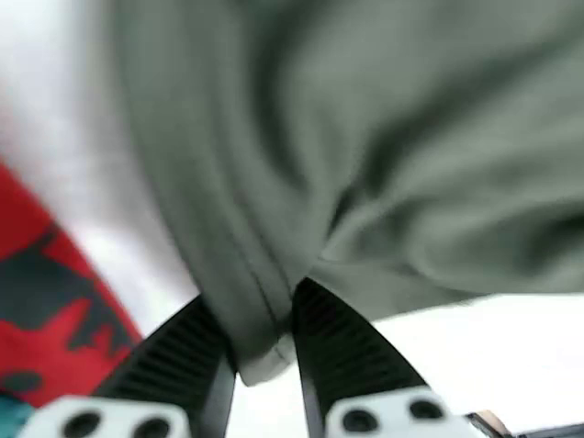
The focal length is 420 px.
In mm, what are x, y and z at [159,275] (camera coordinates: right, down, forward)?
(-43, 18, 136)

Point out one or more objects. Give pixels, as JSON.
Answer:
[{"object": "cloth", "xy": [365, 136]}]

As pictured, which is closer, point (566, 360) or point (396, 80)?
point (396, 80)

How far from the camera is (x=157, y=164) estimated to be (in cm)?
10.1

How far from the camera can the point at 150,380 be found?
0.269 ft

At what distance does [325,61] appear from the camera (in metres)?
0.091

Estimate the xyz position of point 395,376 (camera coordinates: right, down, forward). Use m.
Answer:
(0.020, 0.031, 0.083)

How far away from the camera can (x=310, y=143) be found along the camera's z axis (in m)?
0.103

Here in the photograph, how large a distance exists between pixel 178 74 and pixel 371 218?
0.065 metres

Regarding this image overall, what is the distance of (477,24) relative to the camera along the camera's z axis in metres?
0.092

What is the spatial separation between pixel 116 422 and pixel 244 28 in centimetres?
7.8

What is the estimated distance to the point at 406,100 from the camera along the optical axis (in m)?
0.103

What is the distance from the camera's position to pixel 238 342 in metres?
0.109

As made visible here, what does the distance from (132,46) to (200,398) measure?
71mm

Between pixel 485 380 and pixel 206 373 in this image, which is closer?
pixel 206 373

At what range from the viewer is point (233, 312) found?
11.1cm

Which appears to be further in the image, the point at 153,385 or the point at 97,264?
the point at 97,264

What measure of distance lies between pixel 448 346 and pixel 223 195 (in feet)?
0.476
